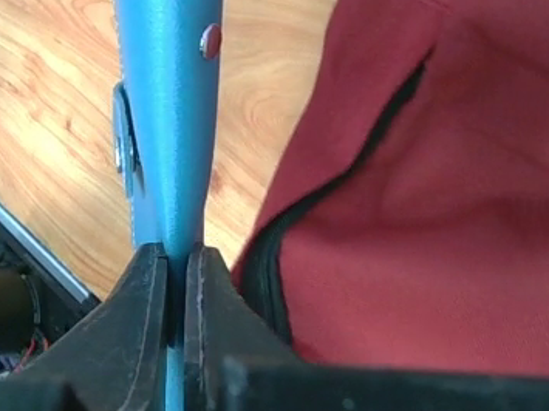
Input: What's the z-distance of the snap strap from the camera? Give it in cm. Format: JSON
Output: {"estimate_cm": 11.9}
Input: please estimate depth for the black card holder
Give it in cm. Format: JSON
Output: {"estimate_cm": null}
